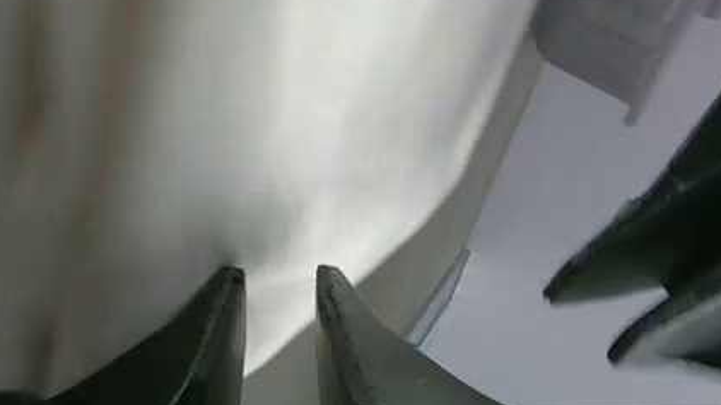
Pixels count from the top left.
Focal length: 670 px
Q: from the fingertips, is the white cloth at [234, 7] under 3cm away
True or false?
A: False.
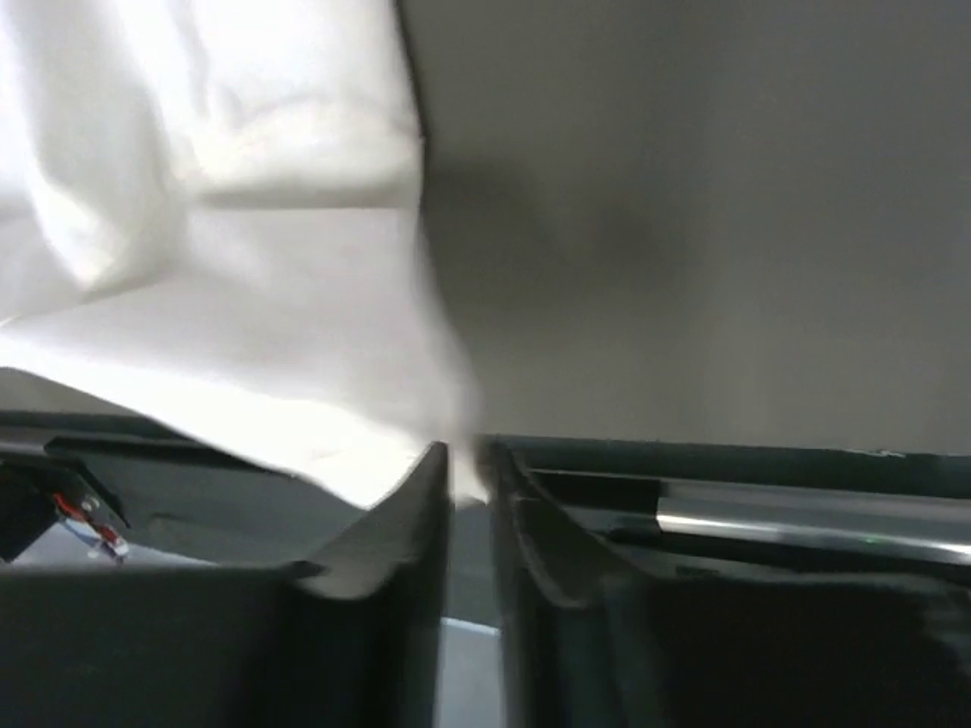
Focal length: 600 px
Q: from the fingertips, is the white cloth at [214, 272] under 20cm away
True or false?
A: True.
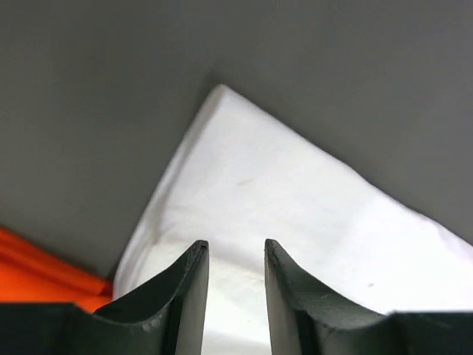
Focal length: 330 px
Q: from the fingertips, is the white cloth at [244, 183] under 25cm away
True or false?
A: True.
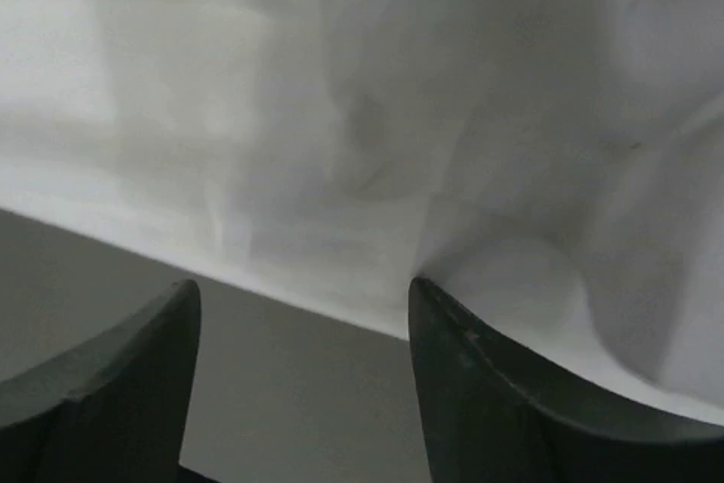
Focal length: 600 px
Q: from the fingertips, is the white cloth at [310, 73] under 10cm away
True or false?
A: True.
